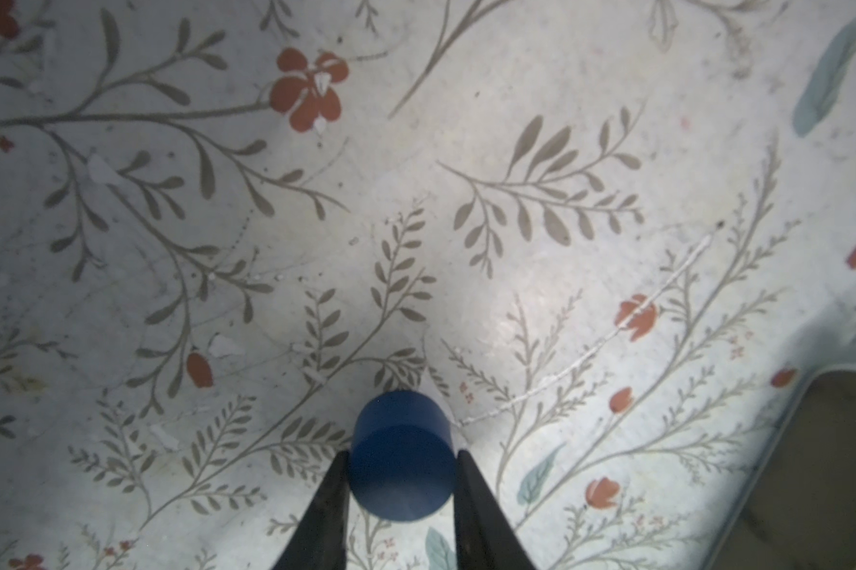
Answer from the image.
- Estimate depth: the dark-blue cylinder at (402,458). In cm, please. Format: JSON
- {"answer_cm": 8.7}
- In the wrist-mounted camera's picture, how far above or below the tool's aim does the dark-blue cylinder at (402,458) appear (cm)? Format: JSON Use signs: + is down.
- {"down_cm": -1.0}
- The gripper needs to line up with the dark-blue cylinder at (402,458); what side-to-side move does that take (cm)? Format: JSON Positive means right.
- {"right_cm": 0.1}
